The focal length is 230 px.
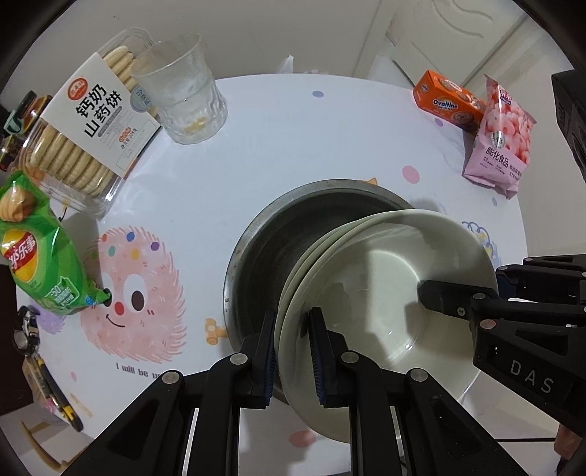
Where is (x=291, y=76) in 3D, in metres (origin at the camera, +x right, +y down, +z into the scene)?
(-0.004, -0.253, 0.242)

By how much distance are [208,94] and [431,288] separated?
25.9cm

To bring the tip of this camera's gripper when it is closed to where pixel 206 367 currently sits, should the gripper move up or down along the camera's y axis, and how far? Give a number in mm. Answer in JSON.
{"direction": "down", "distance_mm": 77}

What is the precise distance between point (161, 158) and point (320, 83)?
23.1cm

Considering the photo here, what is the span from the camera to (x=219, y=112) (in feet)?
0.691

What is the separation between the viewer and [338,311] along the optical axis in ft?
0.437

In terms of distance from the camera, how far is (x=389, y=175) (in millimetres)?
231

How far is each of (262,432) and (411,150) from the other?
38.1cm

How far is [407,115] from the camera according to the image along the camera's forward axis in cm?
24.6

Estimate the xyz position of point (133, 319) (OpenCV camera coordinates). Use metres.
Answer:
(-0.178, 0.069, 0.195)

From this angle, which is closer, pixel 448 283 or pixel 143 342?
pixel 448 283

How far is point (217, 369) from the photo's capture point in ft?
0.224

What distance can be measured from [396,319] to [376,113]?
25.8 centimetres

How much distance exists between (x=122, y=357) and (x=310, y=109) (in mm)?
377

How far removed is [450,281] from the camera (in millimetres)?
115

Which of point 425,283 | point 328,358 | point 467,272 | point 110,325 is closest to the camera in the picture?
point 328,358

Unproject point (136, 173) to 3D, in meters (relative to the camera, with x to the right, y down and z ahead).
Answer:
(-0.195, -0.103, 0.213)

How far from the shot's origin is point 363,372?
0.221ft

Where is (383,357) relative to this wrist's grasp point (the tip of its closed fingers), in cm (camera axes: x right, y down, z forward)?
(6.2, 3.5, 0.7)

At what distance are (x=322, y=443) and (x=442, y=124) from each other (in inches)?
18.54

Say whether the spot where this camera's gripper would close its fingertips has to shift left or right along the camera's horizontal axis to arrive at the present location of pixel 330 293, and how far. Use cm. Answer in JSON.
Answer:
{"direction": "right", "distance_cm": 2.2}

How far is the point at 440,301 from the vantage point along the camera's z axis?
0.107m

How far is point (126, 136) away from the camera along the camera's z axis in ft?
0.592

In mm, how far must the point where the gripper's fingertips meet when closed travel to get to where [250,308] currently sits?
48

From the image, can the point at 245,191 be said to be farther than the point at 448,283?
Yes

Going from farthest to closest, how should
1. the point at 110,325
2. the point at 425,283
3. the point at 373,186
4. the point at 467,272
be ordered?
the point at 110,325 → the point at 373,186 → the point at 425,283 → the point at 467,272

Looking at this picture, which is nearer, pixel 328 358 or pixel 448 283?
pixel 328 358
